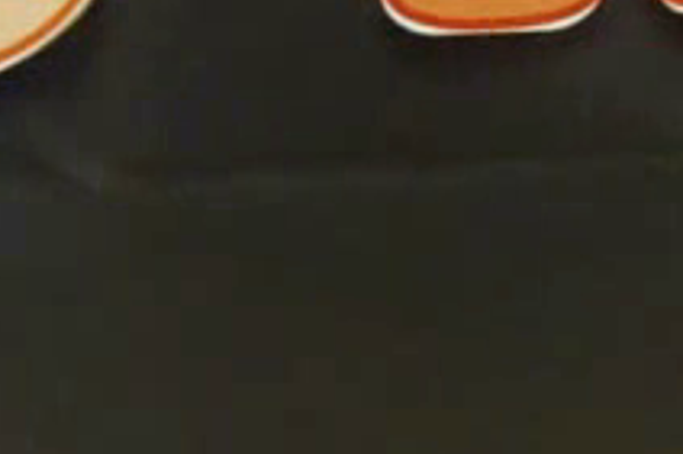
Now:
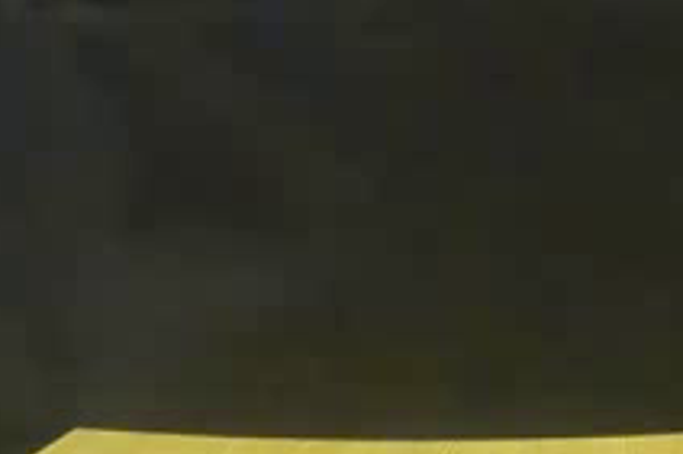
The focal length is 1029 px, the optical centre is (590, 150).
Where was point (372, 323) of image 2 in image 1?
out of view
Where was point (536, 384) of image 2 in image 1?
out of view
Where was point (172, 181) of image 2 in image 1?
out of view
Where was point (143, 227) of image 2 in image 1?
out of view
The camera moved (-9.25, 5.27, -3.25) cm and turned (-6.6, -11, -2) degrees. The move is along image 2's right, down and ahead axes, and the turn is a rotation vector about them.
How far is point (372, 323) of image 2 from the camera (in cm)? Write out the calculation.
Match in image 1: out of view, so can't triangulate
Depth by eye ≈ 63.7 cm
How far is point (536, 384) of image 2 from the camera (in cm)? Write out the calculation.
Match in image 1: out of view, so can't triangulate
Depth by eye ≈ 64.7 cm
